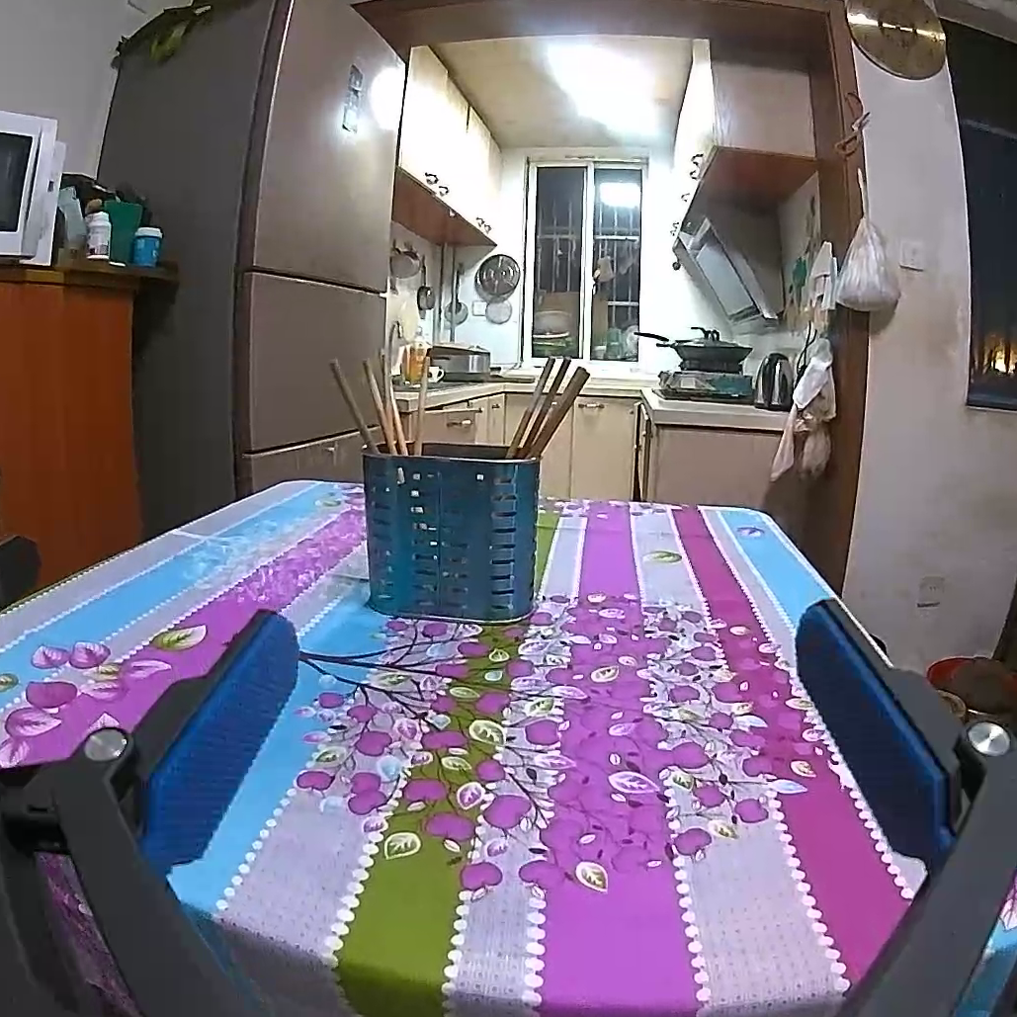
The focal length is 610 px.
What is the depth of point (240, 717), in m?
0.087
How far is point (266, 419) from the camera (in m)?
1.099
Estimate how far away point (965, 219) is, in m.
1.409
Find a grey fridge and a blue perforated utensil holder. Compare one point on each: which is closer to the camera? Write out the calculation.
Grey fridge: pixel (256, 146), depth ≈ 98.2 cm
Blue perforated utensil holder: pixel (454, 517), depth ≈ 48.0 cm
Compare the depths: 48.0 < 98.2
Closer: blue perforated utensil holder
